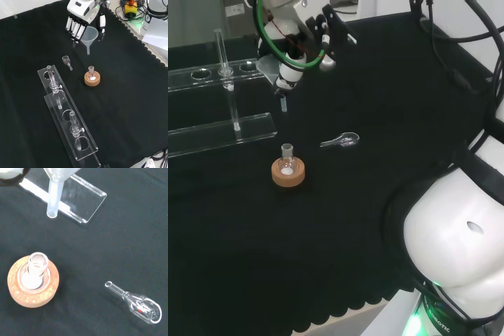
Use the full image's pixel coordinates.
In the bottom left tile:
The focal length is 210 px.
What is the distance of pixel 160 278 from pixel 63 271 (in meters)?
0.191

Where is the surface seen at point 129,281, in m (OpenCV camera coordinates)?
(0.085, 0.056, 0.403)

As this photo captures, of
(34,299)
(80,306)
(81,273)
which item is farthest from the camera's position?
(81,273)

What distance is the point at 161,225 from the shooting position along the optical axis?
1.593 ft

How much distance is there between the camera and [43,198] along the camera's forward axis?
1.444 ft

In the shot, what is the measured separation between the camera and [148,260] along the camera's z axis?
434mm

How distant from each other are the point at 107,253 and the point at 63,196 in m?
0.156

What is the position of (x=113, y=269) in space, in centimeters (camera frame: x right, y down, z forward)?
(5.5, 3.3, 40.6)

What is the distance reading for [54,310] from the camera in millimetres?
346

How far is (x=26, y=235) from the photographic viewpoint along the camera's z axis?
393 millimetres

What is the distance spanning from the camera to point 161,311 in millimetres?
390

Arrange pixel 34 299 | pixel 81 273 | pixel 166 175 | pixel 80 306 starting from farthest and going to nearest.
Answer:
pixel 166 175 → pixel 81 273 → pixel 80 306 → pixel 34 299

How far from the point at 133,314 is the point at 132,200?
0.850ft

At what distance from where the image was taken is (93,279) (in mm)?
387

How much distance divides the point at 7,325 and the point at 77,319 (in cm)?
10.9

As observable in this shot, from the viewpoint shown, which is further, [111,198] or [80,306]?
[111,198]

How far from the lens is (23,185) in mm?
444

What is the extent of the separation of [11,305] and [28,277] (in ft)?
0.179

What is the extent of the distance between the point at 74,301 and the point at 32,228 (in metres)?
0.158

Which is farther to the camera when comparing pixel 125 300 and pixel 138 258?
pixel 138 258

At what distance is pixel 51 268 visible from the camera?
354 mm

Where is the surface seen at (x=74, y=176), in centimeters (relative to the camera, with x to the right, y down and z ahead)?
(-2.3, -17.2, 48.8)

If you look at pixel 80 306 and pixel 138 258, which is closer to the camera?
pixel 80 306
